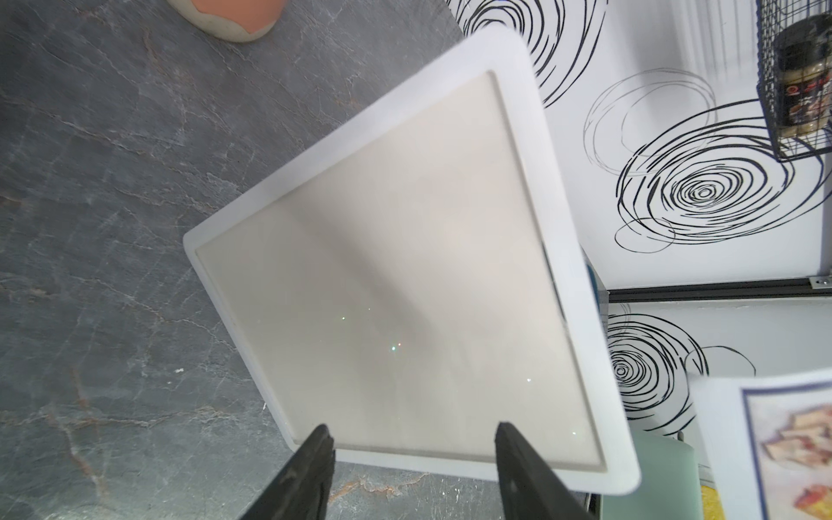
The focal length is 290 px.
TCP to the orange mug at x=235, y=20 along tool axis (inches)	7
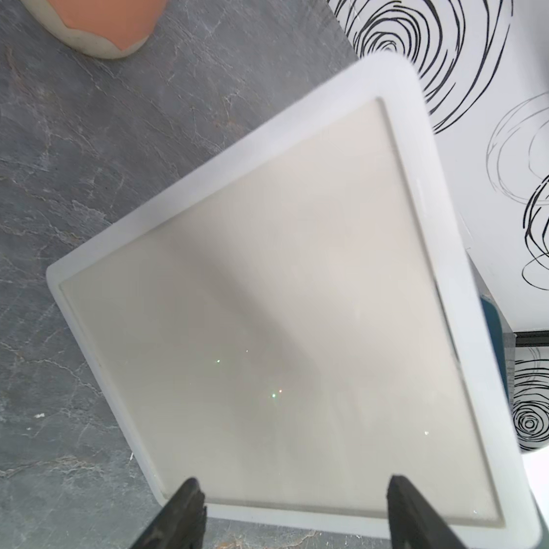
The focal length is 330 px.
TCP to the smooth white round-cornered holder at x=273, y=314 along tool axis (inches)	2
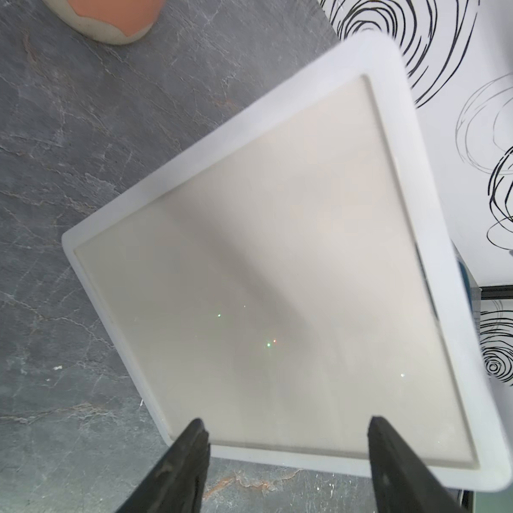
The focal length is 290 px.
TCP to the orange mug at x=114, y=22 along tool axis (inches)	7
